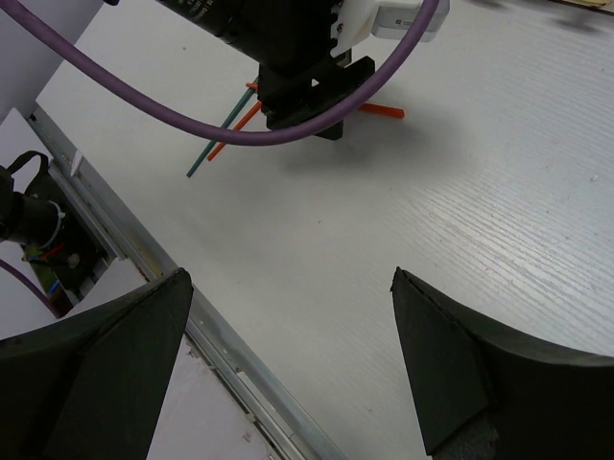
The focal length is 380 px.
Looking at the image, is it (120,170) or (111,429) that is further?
(120,170)

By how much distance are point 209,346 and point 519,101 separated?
0.362 m

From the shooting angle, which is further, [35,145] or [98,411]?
[35,145]

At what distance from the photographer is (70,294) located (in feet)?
1.550

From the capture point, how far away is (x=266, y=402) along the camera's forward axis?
0.343m

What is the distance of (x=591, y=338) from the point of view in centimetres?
25.1

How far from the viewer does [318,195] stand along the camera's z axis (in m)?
0.365

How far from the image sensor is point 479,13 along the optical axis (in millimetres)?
345

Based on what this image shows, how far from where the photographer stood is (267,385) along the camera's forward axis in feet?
1.133

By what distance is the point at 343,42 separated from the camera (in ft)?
0.791

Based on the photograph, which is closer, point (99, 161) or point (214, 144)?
point (214, 144)

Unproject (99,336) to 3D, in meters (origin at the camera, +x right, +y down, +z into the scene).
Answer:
(-0.047, 0.023, 0.083)

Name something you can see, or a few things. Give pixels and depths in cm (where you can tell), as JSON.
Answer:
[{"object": "purple cable", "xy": [170, 114]}, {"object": "chopsticks", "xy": [382, 109], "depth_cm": 35.7}]

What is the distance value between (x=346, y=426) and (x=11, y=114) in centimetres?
74.1

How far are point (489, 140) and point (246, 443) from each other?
33.4 cm

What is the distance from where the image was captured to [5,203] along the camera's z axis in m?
0.417

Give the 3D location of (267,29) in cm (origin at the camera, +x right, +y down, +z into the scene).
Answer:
(-2.6, -13.4, 24.2)

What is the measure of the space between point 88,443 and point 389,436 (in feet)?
0.846
